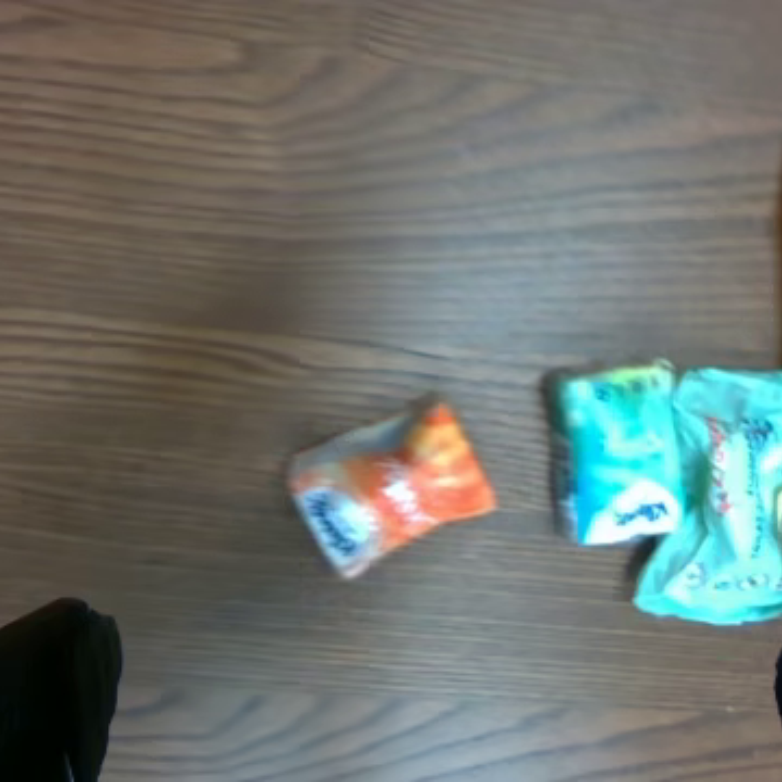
> width of the small orange packet at (387,481)?
A. 4 centimetres
B. 7 centimetres
C. 13 centimetres
D. 25 centimetres
B
> What's the range from the camera to the small orange packet at (387,481)?
A. 17 centimetres
B. 28 centimetres
B
